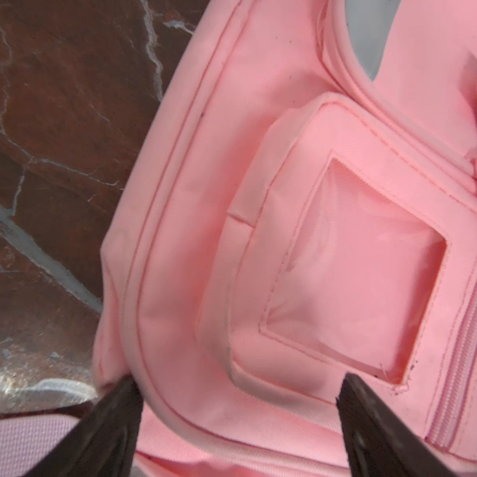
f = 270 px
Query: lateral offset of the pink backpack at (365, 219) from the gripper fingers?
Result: right by 5.3 centimeters
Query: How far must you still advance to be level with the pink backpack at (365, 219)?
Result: 4.1 centimeters
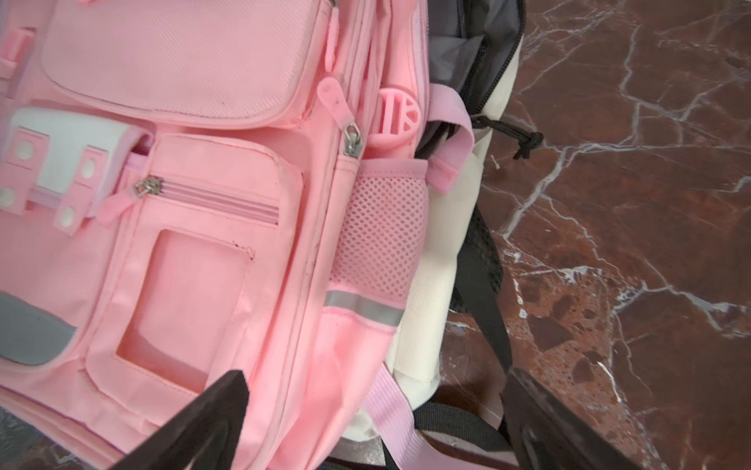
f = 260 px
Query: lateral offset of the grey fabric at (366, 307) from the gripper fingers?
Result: left by 0.4 centimeters
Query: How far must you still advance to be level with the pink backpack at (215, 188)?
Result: 8.5 centimeters
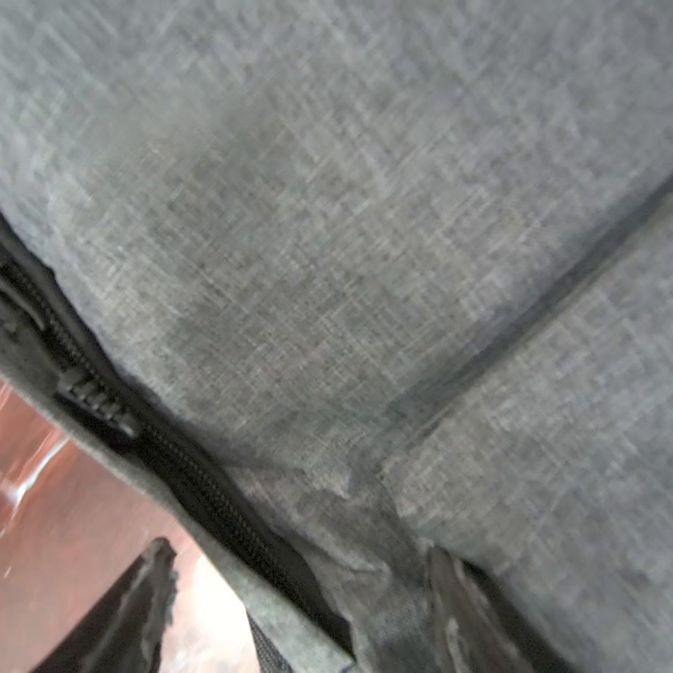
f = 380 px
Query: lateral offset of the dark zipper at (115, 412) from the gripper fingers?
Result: left by 5.0 centimeters
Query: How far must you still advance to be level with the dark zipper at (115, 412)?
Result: 1.9 centimeters
